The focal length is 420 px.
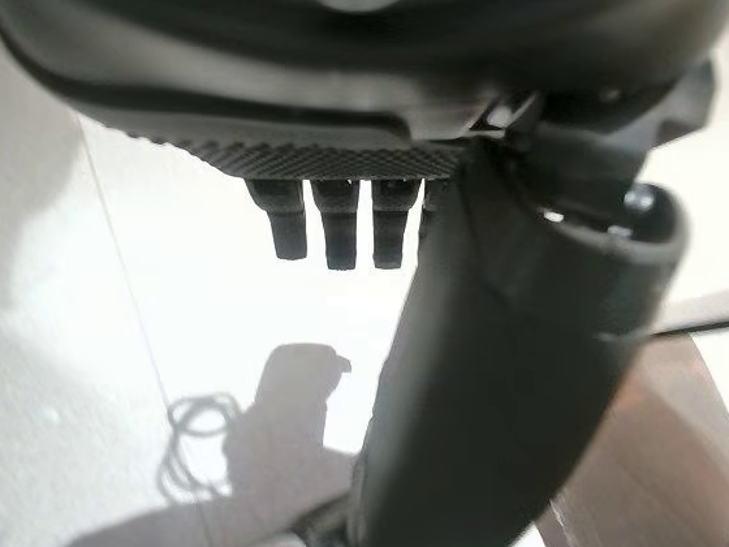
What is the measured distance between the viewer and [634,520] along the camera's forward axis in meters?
0.494

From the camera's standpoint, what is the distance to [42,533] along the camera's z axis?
443 millimetres

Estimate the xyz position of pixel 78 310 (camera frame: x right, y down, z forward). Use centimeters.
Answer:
(-35.9, 4.7, 54.4)

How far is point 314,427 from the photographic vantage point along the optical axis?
52.0 centimetres

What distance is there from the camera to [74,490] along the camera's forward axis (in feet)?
1.517

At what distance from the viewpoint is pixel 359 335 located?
1.892ft

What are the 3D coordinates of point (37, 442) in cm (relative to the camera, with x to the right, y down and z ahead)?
(-36.0, 18.5, 47.6)

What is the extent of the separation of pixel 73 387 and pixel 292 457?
26.7 centimetres

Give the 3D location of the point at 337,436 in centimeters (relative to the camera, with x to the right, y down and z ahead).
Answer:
(-3.3, 19.9, 51.7)

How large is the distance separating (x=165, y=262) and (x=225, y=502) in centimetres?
31.3

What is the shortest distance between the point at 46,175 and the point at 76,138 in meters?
0.074

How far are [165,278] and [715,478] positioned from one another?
76.1cm

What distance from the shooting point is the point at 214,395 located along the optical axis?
0.522m

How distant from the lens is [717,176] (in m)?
0.798

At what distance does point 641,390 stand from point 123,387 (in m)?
0.668

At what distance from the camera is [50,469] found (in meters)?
0.467

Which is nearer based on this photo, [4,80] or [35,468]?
[35,468]

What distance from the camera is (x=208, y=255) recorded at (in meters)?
0.598

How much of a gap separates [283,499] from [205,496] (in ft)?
0.279
